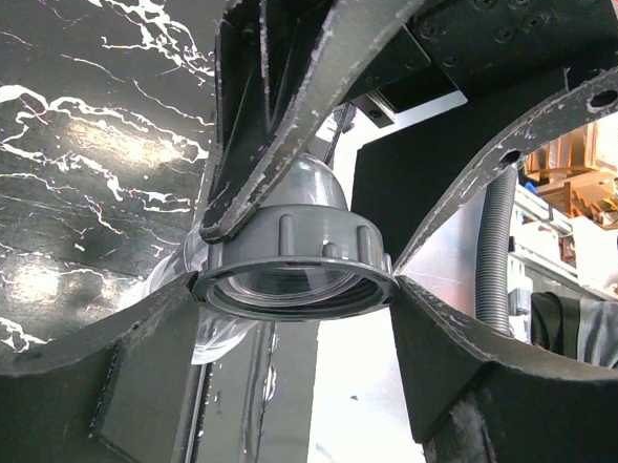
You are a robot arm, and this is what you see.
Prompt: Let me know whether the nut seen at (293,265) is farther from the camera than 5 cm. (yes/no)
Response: yes

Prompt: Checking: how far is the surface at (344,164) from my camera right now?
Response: 53.4 cm

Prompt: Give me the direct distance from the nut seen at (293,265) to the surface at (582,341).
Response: 101.2 cm

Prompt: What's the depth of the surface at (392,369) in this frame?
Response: 50.7 cm

